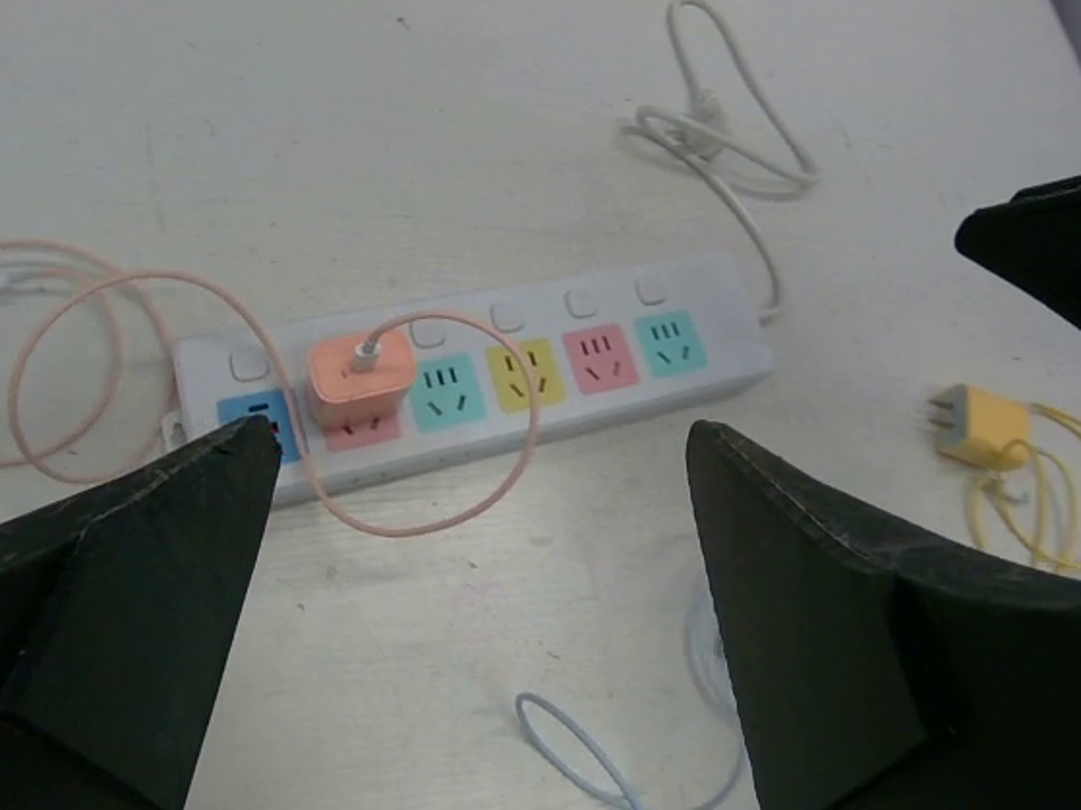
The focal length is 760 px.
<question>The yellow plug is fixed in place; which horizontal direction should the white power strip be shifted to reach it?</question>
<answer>right</answer>
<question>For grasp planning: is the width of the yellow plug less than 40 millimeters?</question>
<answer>no</answer>
